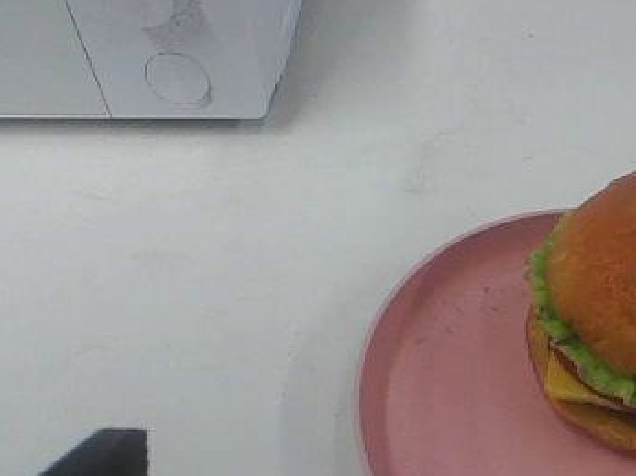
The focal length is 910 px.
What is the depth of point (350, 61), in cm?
59.0
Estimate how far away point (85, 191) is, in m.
0.52
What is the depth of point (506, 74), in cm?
57.1
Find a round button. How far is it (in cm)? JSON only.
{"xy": [175, 77], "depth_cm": 51.1}
